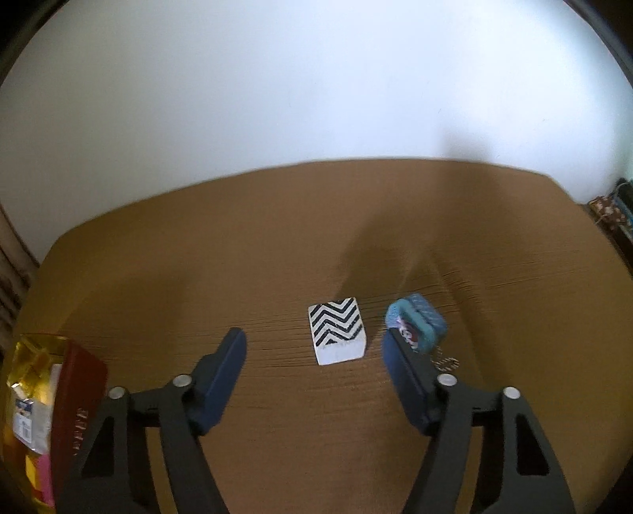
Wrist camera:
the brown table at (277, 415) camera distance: 17.0cm
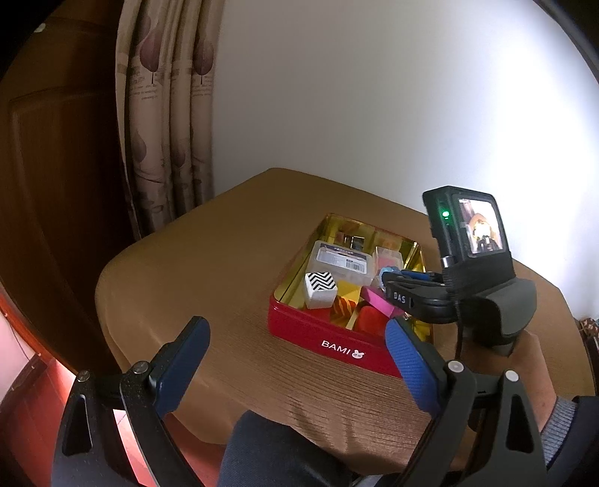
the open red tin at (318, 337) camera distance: 22.4cm
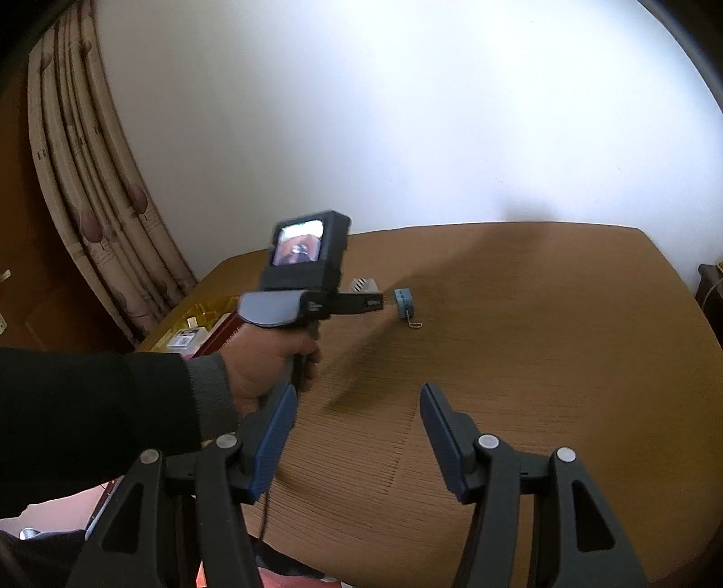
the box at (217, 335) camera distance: 41.0cm
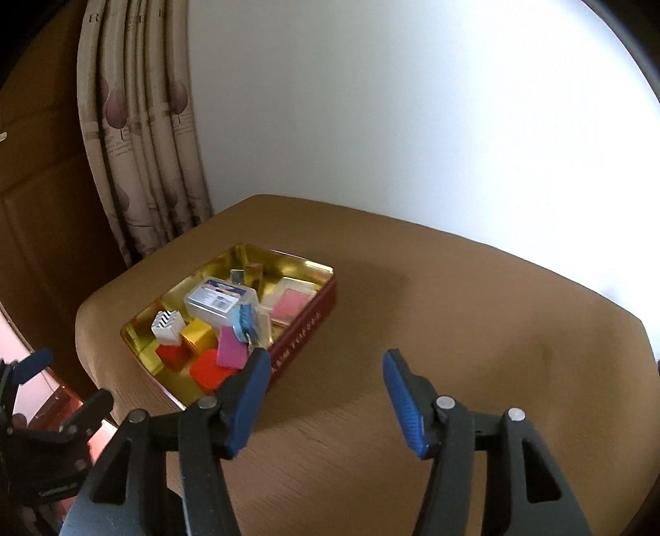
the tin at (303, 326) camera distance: 28.3cm
